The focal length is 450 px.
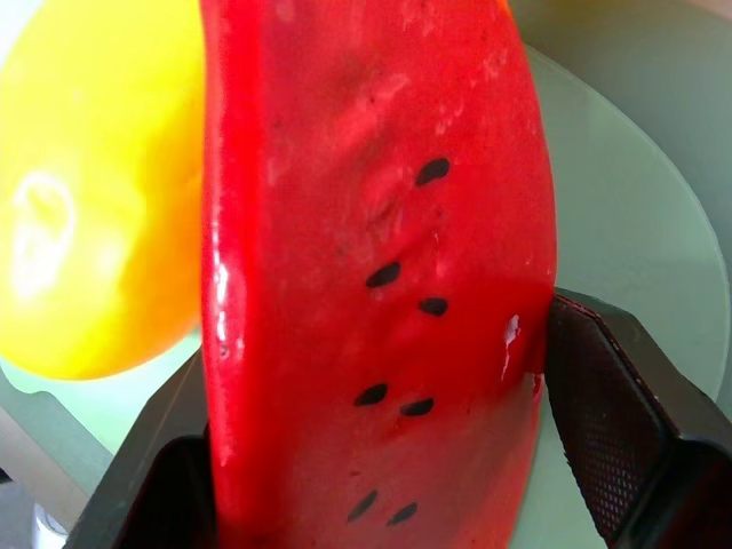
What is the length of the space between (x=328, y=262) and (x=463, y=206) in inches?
0.93

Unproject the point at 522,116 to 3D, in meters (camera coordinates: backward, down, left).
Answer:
(-0.071, -0.025, -0.026)

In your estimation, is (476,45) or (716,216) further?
(716,216)

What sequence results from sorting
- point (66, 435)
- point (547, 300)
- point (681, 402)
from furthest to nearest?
point (66, 435)
point (547, 300)
point (681, 402)

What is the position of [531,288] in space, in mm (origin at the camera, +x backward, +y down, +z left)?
(-79, 3, -30)

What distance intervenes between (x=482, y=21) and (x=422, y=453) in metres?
0.064

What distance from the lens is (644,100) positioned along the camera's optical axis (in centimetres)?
9.3

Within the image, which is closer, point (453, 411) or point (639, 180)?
point (453, 411)

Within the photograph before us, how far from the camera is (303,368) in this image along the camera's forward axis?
0.184 ft

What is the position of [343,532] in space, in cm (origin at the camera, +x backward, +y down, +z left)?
(-6.4, 3.7, 0.2)

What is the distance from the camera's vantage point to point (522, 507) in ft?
0.329

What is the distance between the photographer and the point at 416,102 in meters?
0.061

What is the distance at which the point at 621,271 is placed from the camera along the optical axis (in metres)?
0.097

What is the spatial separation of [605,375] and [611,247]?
0.129ft

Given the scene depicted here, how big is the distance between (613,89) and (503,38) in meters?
0.044

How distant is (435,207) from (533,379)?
0.141ft

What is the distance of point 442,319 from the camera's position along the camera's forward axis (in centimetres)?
6.7

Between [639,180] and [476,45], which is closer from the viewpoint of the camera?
[476,45]

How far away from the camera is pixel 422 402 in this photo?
6.7 cm

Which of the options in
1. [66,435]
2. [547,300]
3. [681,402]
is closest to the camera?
[681,402]

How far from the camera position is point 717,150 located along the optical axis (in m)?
0.090

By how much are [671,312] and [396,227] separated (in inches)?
2.77

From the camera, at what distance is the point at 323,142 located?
0.055 metres
